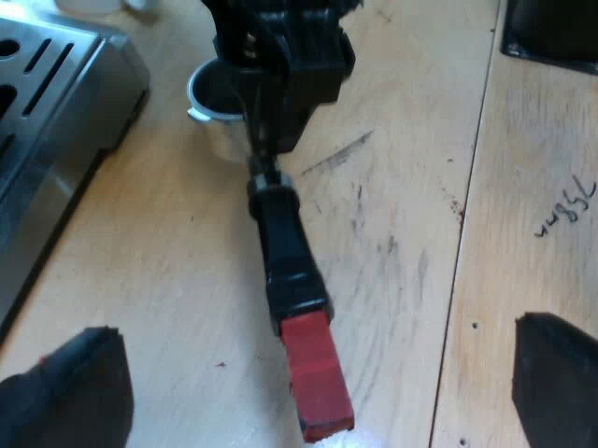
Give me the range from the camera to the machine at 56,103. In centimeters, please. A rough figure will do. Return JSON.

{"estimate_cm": 35}

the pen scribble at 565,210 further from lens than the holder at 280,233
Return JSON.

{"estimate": true}

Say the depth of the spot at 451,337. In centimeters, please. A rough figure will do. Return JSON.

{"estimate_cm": 34}

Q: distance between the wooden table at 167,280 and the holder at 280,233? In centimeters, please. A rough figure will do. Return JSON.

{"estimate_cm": 13}

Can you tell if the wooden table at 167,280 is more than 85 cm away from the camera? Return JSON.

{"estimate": false}

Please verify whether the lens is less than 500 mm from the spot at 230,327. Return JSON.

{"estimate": true}

